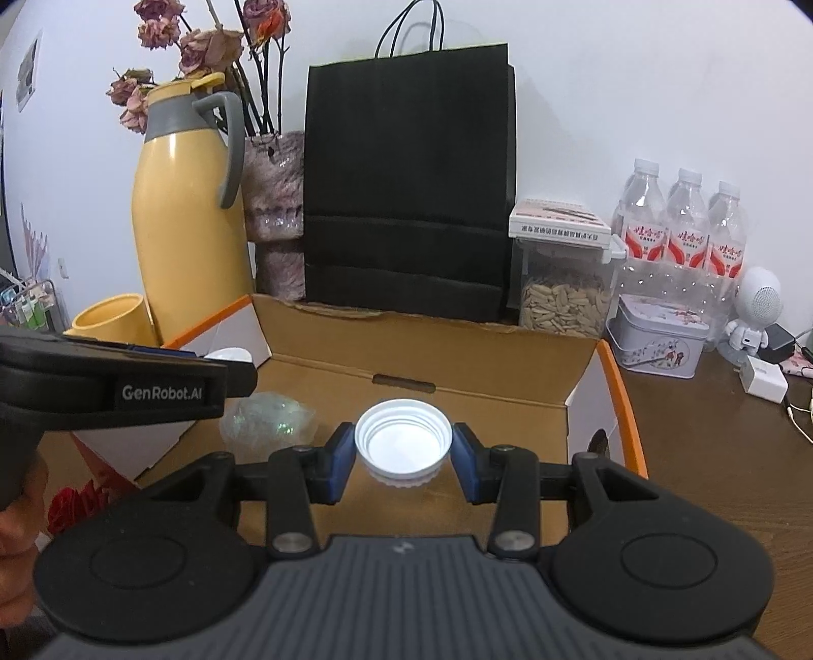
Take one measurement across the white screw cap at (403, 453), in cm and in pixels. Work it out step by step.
True span ≈ 3.3 cm
Edges: (403, 398), (403, 487)
Span in the image = 487 − 398 = 89 px
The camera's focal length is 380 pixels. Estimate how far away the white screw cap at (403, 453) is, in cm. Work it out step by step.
Distance from the camera = focal length × true span ÷ span in the image = 380 × 3.3 ÷ 89 = 14.1 cm
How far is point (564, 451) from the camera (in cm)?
26.1
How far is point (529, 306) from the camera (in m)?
0.398
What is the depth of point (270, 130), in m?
0.412
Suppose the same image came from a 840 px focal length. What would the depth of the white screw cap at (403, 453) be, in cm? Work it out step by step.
Distance from the camera = focal length × true span ÷ span in the image = 840 × 3.3 ÷ 89 = 31.1 cm
